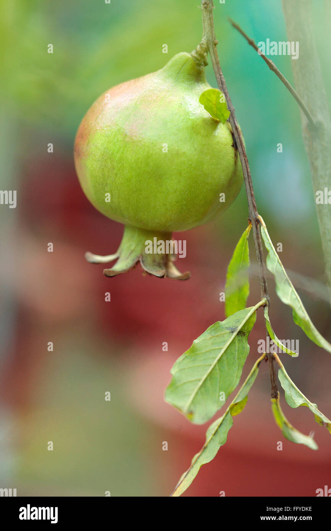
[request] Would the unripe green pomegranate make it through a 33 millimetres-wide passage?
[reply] No
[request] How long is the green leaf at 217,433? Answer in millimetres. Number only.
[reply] 65
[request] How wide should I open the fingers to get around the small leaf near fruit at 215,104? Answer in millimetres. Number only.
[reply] 8
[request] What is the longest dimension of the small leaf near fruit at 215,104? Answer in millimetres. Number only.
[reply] 14
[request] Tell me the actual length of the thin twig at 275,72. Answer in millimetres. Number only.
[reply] 54
